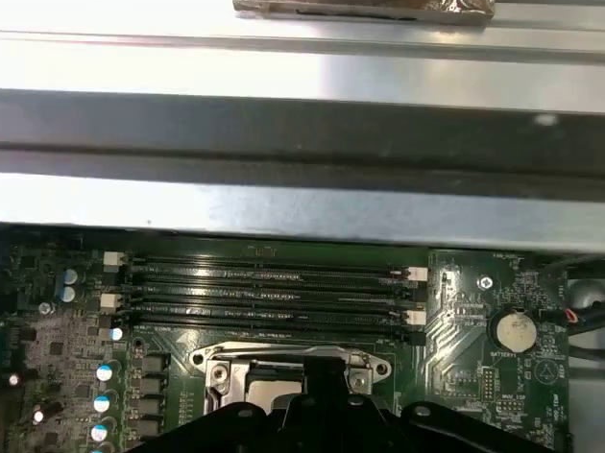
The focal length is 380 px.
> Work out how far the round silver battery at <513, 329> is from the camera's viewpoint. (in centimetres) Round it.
I'd say 19 centimetres.
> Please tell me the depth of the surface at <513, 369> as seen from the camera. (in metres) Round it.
I'd estimate 0.19 metres.
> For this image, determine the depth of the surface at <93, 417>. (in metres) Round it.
Approximately 0.19 metres.
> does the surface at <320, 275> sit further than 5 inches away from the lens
Yes.
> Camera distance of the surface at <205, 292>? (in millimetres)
196 millimetres or so.
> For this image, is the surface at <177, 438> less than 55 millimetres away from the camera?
No.
